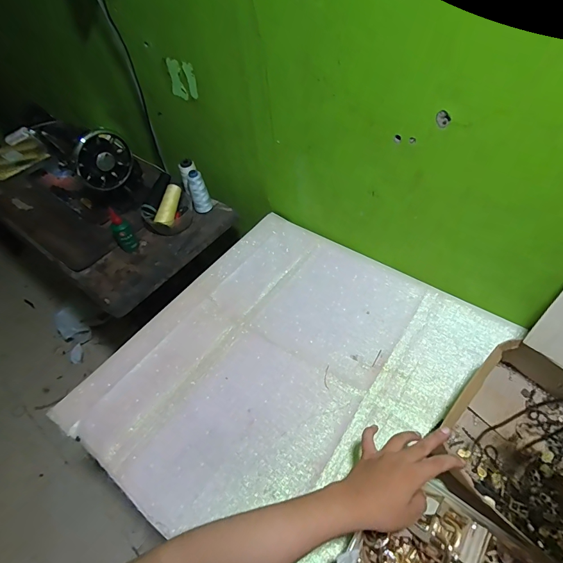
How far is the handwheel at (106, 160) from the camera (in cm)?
82.8
